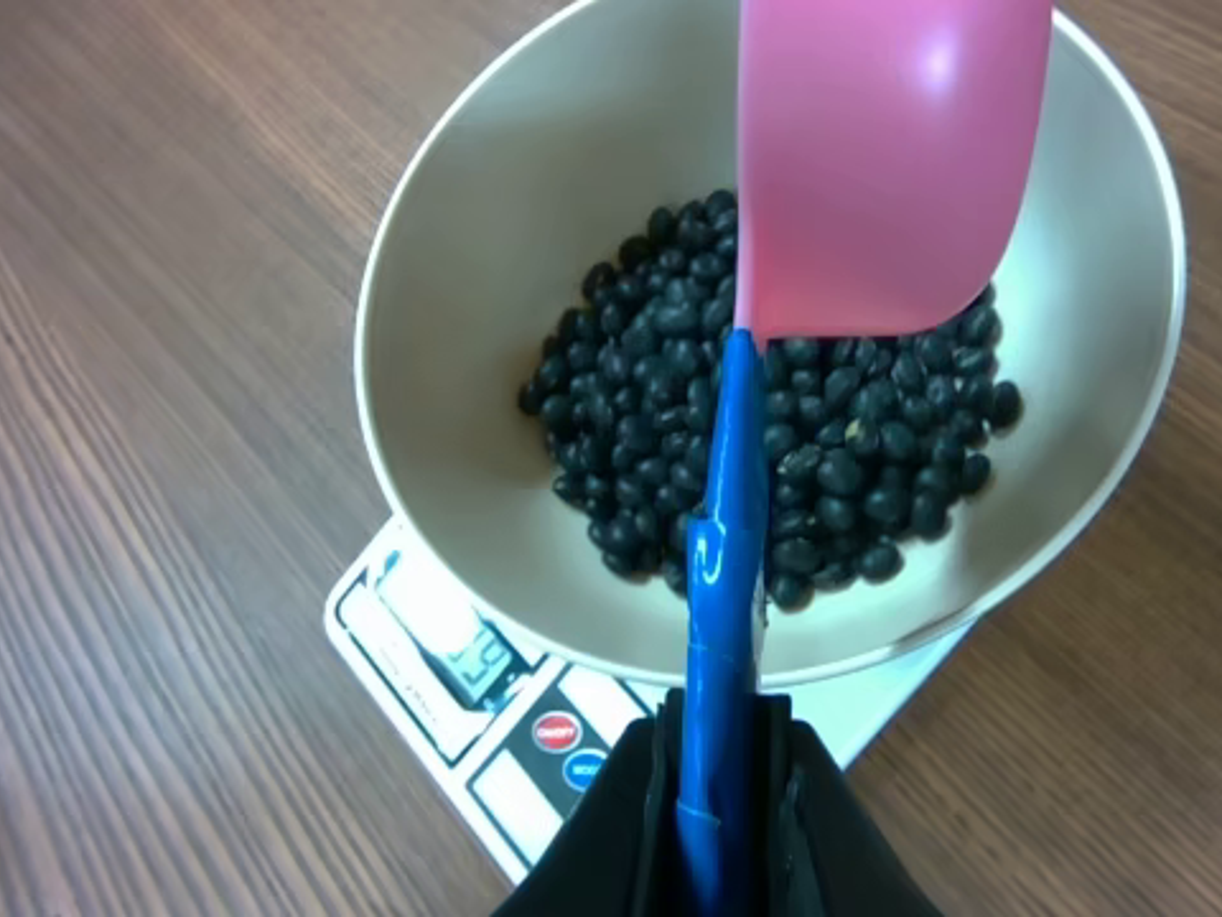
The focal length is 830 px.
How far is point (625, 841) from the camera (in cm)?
6.6
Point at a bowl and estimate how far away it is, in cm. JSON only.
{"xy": [584, 138], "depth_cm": 21.9}
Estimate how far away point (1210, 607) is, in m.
0.22
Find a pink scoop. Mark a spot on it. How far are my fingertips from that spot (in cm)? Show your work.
Where the fingertips would meet: pixel (722, 760), depth ≈ 9.5 cm
Pink scoop: pixel (889, 85), depth ≈ 10.1 cm
Forward = object depth − fingertip depth = 10.1 − 9.5 = 0.6 cm
Right of the fingertips ≈ 2.0 cm
Down from the fingertips ≈ -8.0 cm
Distance = √(forward² + right² + down²) = √(0.6² + 2.0² + (-8.0)²) = 8.3 cm
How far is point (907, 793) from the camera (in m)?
0.22
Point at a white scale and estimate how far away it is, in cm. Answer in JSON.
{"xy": [510, 717], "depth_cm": 23.5}
